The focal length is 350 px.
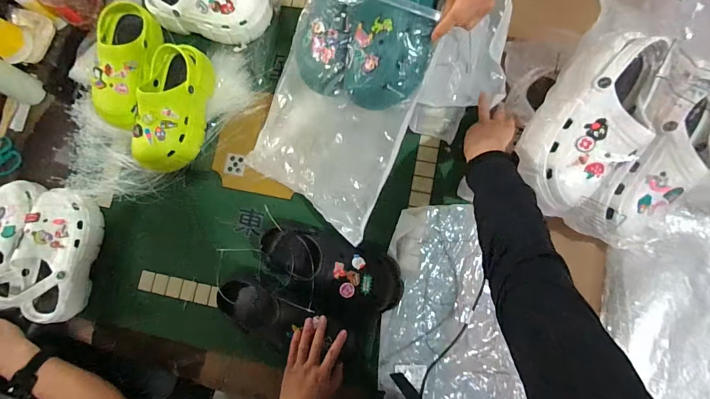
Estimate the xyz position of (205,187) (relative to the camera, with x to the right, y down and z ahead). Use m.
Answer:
(-0.311, -0.024, 0.715)

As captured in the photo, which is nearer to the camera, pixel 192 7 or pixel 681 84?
pixel 681 84

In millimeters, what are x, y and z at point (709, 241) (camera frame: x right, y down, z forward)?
(582, 71, 617)

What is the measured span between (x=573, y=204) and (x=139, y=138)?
74.3 centimetres

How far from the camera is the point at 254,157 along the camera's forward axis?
28.17 inches

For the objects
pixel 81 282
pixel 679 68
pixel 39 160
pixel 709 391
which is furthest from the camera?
pixel 39 160

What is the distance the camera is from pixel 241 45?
751 millimetres

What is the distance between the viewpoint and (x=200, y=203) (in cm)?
70.9

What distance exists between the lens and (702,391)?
1.911 feet

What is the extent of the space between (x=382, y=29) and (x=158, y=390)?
78.1 centimetres

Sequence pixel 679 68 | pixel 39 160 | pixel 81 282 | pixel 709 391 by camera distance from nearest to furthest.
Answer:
pixel 679 68 < pixel 709 391 < pixel 81 282 < pixel 39 160

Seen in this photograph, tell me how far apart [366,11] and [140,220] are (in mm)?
580

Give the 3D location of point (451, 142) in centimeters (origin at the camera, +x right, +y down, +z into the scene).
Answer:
(18.3, -10.9, 69.6)

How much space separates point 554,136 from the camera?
53.9 cm

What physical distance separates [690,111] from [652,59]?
8.9 cm

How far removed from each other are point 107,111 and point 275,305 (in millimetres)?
533

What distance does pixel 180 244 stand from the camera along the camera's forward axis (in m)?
0.694

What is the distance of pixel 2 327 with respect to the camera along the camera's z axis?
53.8 centimetres

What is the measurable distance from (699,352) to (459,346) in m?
0.365

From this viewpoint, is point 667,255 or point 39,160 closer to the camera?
point 667,255

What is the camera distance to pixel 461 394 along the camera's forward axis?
2.104 ft

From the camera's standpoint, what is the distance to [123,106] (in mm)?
697

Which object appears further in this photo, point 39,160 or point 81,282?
point 39,160
